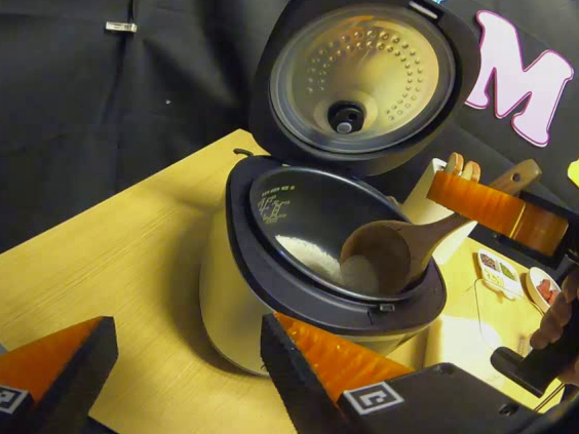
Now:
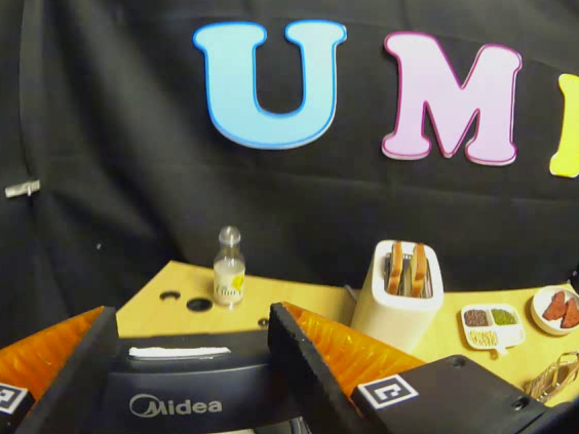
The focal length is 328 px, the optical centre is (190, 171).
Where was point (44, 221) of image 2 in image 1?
[129, 62]
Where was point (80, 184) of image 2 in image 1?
[174, 38]
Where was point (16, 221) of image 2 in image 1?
[104, 54]
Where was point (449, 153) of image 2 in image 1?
[499, 115]
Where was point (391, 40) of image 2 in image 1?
[482, 14]
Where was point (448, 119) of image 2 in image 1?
[506, 89]
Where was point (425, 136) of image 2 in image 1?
[486, 94]
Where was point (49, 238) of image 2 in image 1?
[120, 87]
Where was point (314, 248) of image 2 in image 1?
hidden
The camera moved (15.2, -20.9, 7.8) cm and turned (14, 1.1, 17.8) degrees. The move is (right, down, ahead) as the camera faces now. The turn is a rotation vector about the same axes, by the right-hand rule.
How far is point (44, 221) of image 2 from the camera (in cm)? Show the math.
Match in image 1: (129, 62)
Lens distortion: too large to triangulate
Estimated depth: about 91.4 cm
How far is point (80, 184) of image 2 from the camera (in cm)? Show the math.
Match in image 1: (174, 38)
Lens distortion: too large to triangulate
Estimated depth: about 88.9 cm
